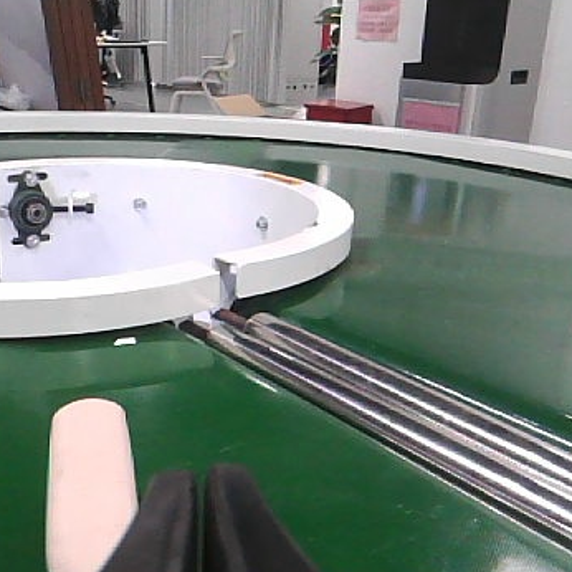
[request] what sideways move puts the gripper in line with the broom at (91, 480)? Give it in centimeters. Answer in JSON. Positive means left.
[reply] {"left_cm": 4.3}
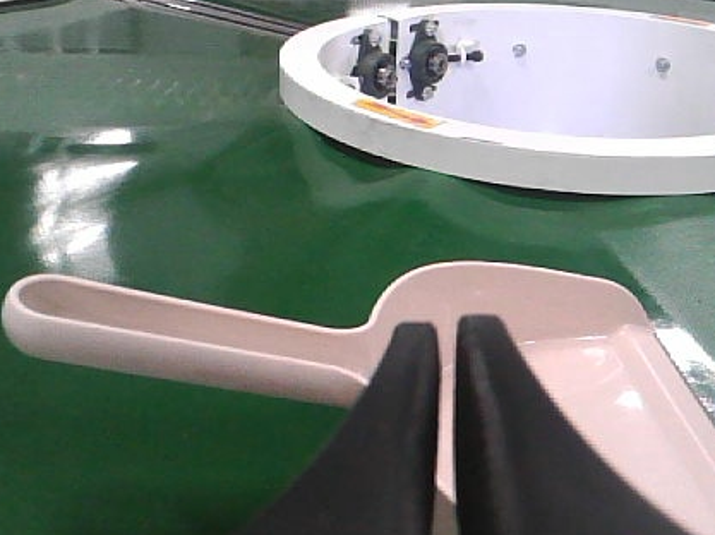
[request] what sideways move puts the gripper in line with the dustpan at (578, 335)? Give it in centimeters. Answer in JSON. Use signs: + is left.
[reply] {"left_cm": -7.5}
